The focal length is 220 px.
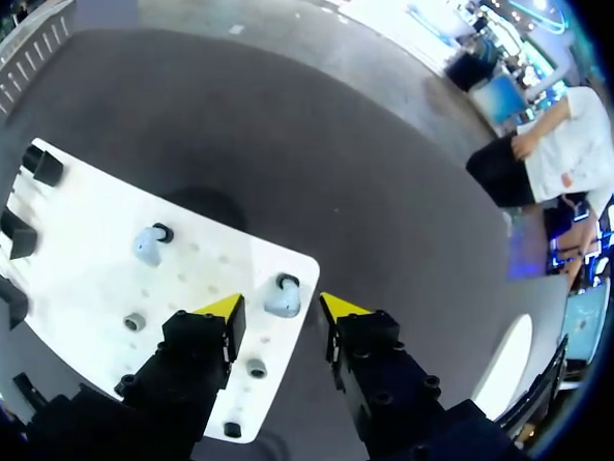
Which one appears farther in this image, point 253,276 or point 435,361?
point 435,361

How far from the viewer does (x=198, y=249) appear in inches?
4.65

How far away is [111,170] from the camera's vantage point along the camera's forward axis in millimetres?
106

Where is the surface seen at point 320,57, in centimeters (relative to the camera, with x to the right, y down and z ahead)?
(11.8, -117.2, 115.3)

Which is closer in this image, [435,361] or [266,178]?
[266,178]

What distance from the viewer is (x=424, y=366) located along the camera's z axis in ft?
0.55

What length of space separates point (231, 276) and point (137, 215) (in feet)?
0.24

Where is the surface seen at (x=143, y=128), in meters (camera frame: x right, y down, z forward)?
(-0.122, -0.075, 0.118)

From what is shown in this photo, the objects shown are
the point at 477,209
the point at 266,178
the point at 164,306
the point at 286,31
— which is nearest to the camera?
the point at 164,306

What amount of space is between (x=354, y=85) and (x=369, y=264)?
1.43m

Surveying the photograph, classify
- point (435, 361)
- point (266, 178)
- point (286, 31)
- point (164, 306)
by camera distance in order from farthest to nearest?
point (286, 31), point (435, 361), point (266, 178), point (164, 306)

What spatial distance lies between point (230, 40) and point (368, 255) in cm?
24.9

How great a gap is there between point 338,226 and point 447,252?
0.439 feet

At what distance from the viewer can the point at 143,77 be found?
11.9cm

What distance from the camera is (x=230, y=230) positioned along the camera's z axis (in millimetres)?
127

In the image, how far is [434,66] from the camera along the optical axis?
1612mm

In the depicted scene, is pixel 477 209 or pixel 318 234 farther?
pixel 477 209

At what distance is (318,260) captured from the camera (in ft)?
0.49

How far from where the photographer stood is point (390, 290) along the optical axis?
165mm

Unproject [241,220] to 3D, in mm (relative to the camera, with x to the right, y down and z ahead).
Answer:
(-41, -6, 135)

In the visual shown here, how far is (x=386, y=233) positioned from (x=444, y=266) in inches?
3.40

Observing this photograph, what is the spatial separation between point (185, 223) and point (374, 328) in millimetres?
116

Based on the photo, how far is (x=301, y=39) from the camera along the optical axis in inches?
45.13
